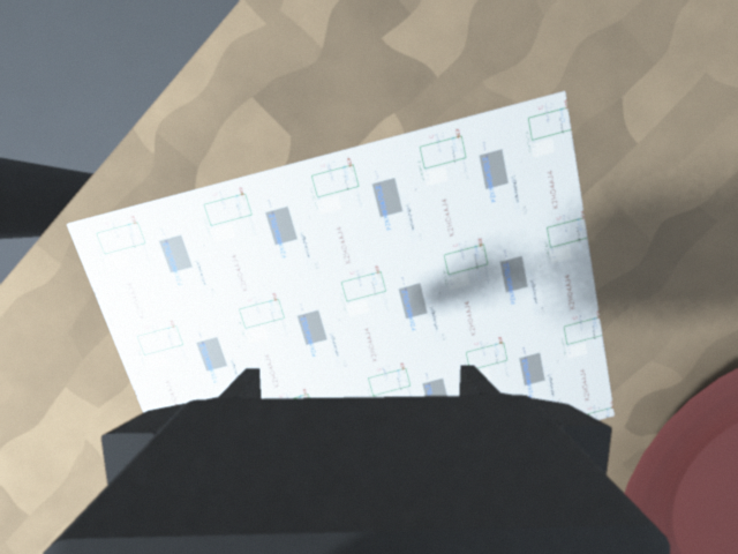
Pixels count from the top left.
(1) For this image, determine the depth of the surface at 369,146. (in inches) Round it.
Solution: Maybe 8 in.
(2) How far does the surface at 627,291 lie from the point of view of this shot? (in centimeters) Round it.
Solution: It's about 22 cm away.
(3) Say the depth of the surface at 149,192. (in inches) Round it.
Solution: Its depth is about 8 in.
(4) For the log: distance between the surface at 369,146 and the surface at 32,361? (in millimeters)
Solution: Roughly 244 mm.
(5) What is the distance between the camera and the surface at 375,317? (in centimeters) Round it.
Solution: 22 cm from the camera.
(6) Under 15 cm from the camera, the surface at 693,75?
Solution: No
